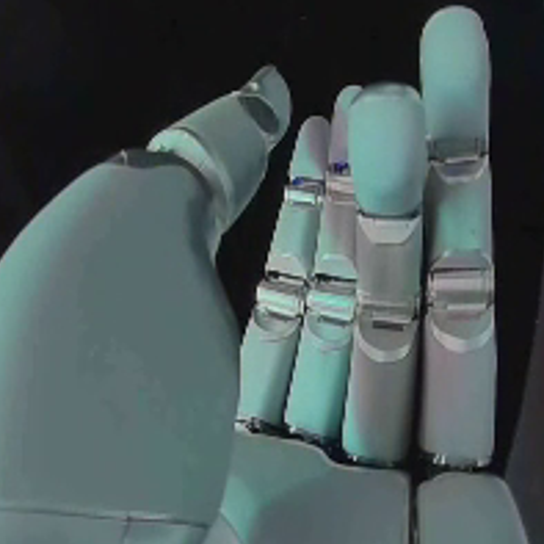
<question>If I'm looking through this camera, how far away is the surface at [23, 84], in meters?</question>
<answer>around 0.722 meters</answer>
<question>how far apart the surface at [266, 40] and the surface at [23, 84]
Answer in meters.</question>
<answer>around 0.595 meters</answer>
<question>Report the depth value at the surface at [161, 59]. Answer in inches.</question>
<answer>around 26.1 inches</answer>
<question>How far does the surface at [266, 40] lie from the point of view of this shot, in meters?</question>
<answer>around 0.627 meters</answer>
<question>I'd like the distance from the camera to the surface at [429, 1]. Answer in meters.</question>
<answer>around 0.573 meters</answer>
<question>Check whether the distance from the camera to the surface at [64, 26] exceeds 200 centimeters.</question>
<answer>no</answer>
